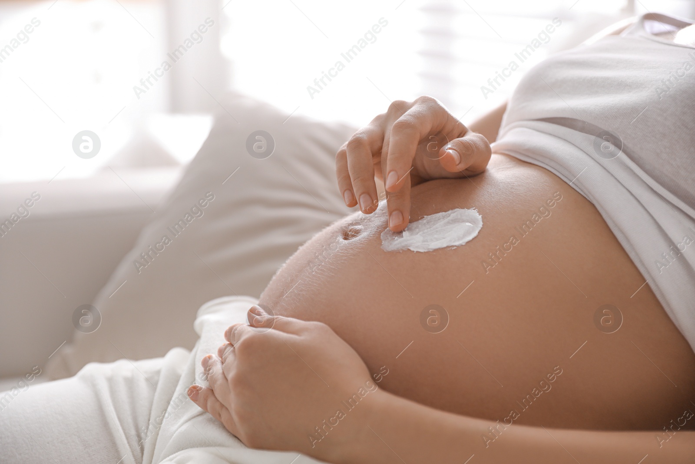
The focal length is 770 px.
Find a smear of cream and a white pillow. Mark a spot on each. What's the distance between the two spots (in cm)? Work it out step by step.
Smear of cream: pixel (435, 232), depth ≈ 61.1 cm
White pillow: pixel (215, 232), depth ≈ 93.4 cm
Gap in the image plane ≈ 22.9 cm
Depth gap = 93.4 − 61.1 = 32.3 cm
Straight-line distance = √(gap in the image plane² + depth gap²) = √(22.9² + 32.3²) = 39.6 cm
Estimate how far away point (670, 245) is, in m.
0.58
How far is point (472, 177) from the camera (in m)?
0.66
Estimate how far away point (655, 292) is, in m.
0.57
